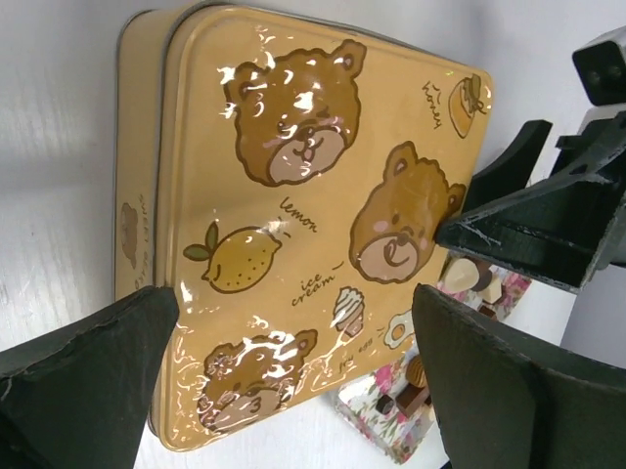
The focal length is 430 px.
Q: How much distance separates the camera from the point at [66, 366]? Measure in centimetres.
A: 8.0 centimeters
Q: Let me check the distance from the point at [351, 301] to the point at [299, 208]. Measure in centimetres.
A: 6.9 centimeters
Q: Check if the point at [137, 417] is closer to camera than the point at [365, 194].
A: yes
Q: depth of the point at [555, 23]
Measure in centimetres.
A: 39.8 centimeters
Q: What is the Euclidean distance between the point at [555, 23] and the point at [365, 194]? Measure in centimetres.
A: 33.0 centimeters
Q: what is distance of the point at [351, 301] to the camera
Measure in centimetres.
A: 22.2 centimeters
